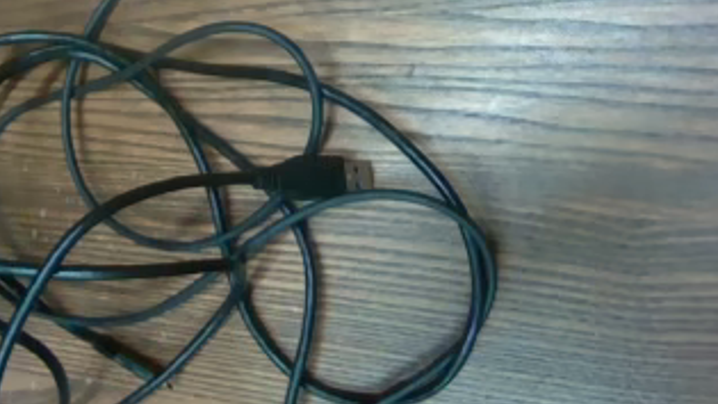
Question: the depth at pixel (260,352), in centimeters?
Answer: 31.1 cm

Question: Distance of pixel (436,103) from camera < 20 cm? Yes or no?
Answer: No

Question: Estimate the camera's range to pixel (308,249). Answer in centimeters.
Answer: 29.6 cm

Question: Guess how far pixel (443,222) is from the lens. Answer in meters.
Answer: 0.283 m

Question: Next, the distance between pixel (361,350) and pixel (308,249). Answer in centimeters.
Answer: 4.5 cm

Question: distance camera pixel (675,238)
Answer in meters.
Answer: 0.262 m

